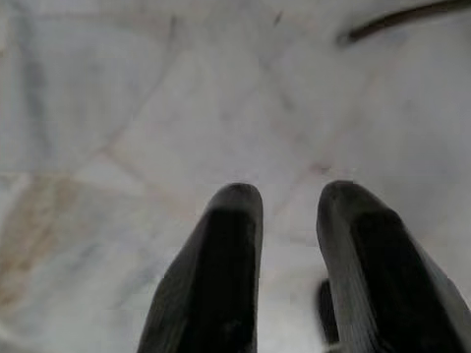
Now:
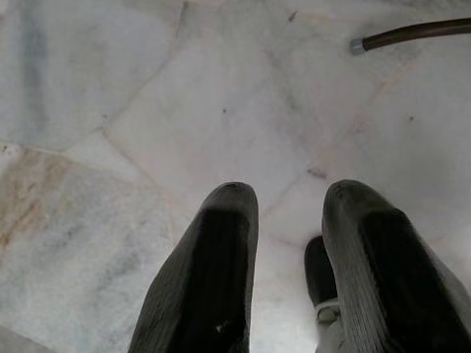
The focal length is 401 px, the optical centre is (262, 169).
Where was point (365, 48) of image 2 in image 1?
[352, 39]
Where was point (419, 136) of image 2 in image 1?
[416, 121]
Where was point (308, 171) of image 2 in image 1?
[310, 168]
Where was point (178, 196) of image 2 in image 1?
[186, 206]
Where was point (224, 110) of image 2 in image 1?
[222, 117]
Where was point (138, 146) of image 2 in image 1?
[142, 161]
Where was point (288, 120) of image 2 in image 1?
[285, 120]
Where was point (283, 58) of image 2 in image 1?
[273, 60]
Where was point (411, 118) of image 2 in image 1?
[406, 104]
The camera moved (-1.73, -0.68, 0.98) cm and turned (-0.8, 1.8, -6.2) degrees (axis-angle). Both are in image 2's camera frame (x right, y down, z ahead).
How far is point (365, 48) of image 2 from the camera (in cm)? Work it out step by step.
Match in image 1: (352, 39)
Lens distortion: small
With the camera's turn undone = (352, 39) rotated by (0.8, -1.8, 6.2) degrees = (353, 44)
Disparity in x = 353 - 365 = -12 px
Pixels from centre = 353 - 262 = 91 px
Depth = (focal length · move right - pixels from centre · move ahead) / disparity = (401 · (-1.73) - 91 · 0.98) / (-12) = (-693.73 - 89.18) / (-12) = -782.91 / (-12) = 65.2 cm
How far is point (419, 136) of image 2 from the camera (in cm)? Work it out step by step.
Match in image 1: (416, 121)
Lens distortion: small
With the camera's turn undone = (416, 121) rotated by (0.8, -1.8, 6.2) degrees = (406, 132)
Disparity in x = 406 - 419 = -13 px
Pixels from centre = 406 - 262 = 144 px
Depth = (focal length · move right - pixels from centre · move ahead) / disparity = (401 · (-1.73) - 144 · 0.98) / (-13) = (-693.73 - 141.12) / (-13) = -834.85 / (-13) = 64.2 cm
